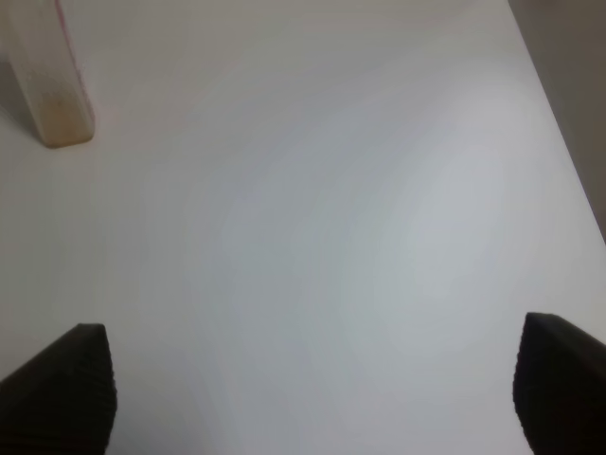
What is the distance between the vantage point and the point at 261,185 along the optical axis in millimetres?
490

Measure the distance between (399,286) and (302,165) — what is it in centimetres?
14.2

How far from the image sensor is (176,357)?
0.387 m

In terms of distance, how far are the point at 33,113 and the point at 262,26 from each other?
0.272 m

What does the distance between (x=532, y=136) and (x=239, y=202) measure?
0.999 feet

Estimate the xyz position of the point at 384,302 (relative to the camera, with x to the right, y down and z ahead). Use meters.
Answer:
(0.060, 0.056, 0.434)

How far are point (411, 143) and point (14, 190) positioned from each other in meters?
0.343

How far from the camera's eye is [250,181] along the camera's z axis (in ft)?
1.614

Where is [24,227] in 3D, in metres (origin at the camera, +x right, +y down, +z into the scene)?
(-0.210, 0.000, 0.436)

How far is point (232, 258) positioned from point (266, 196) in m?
0.069

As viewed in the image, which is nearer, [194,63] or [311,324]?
[311,324]

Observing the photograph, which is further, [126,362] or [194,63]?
[194,63]

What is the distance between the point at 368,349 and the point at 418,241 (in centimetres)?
11.1

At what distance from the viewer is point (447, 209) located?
19.66 inches

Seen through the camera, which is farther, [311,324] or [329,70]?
[329,70]

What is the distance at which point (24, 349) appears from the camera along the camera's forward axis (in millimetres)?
378

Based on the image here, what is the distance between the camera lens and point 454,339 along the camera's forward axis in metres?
0.422

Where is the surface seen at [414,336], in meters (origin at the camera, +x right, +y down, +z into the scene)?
(0.079, 0.078, 0.420)

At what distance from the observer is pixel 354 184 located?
50.5cm

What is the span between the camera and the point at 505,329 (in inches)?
17.08

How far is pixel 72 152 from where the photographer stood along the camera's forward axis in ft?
1.599
